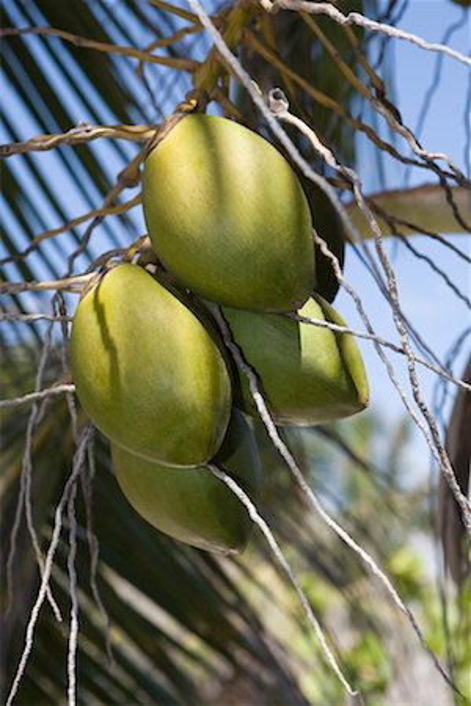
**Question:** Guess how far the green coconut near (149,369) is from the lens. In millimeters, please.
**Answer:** 1947 mm

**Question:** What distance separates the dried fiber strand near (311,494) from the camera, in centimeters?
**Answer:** 188.4 cm

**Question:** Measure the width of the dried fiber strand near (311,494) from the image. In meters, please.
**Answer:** 0.008 m

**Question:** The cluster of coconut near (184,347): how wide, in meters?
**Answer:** 0.310 m

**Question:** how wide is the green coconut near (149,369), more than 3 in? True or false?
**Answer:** true

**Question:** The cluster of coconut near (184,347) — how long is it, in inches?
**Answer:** 17.9 in

